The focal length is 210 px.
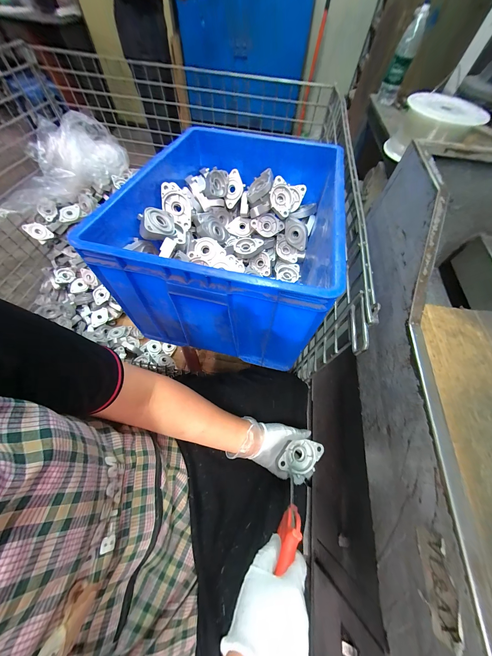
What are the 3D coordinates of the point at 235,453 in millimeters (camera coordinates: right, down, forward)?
(-19, 236, 404)

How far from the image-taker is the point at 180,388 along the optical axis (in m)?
0.368

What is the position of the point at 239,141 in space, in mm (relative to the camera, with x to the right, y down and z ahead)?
(-18, -508, 585)

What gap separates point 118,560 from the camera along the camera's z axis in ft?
0.844

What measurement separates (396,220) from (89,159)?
116.0 cm

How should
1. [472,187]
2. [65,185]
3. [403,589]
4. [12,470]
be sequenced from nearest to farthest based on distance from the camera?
[12,470], [403,589], [472,187], [65,185]

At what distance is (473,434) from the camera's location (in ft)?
0.844

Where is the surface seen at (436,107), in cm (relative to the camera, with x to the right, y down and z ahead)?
(80.1, -92.9, 90.2)

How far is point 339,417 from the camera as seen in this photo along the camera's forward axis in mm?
742

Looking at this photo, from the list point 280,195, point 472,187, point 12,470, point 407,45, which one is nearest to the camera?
point 12,470

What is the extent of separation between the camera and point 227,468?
416mm

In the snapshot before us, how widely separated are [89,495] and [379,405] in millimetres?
372

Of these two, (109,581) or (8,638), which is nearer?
(8,638)

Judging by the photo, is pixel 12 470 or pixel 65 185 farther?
pixel 65 185

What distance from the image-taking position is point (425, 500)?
230 mm

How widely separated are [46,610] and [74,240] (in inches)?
15.25

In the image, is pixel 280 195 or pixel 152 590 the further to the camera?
pixel 280 195

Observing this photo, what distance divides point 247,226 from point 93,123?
0.819m

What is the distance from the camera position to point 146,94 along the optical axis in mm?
836

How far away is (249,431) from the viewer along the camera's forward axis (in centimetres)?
39.5

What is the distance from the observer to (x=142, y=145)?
3.257 feet

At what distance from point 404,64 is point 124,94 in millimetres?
1610

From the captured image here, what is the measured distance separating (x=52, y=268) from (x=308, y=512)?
1546 millimetres
